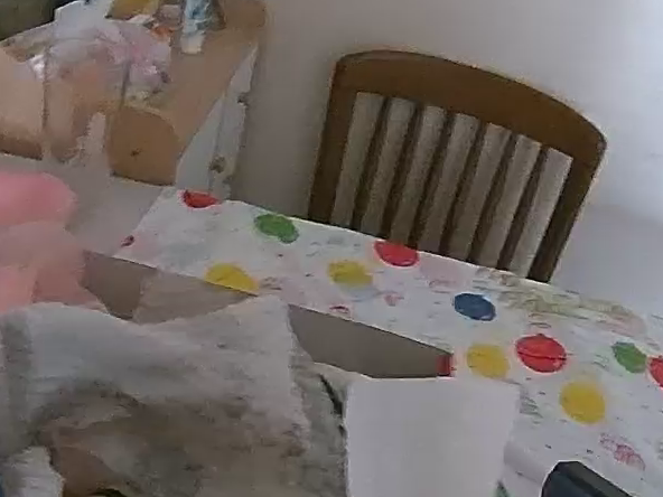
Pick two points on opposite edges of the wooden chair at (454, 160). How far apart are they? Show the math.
True size ≈ 43.2 cm
Edge pixels: (321, 127), (587, 194)
Apparent size = √((587 - 321)² + (194 - 127)²) = 274 px
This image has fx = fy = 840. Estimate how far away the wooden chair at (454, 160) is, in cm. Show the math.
Distance = focal length · true size / apparent size = 840 · 43.2 / 274 = 132.4 cm
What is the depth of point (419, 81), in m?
1.270
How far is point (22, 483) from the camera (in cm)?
28.6
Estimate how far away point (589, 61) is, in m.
1.263
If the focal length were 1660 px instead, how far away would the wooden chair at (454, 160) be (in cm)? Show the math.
Distance = focal length · true size / apparent size = 1660 · 43.2 / 274 = 261.7 cm
